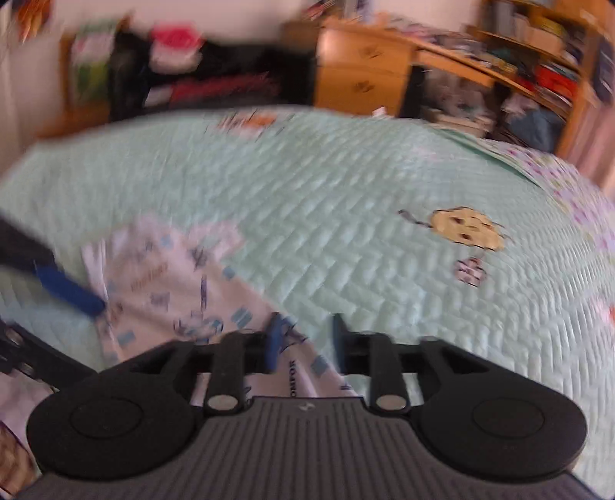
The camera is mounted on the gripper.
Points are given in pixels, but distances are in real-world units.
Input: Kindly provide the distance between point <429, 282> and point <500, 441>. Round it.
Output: 20 cm
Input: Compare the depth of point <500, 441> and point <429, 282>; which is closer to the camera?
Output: Point <500, 441>
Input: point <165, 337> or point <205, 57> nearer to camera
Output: Point <165, 337>
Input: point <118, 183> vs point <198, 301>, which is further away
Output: Point <118, 183>
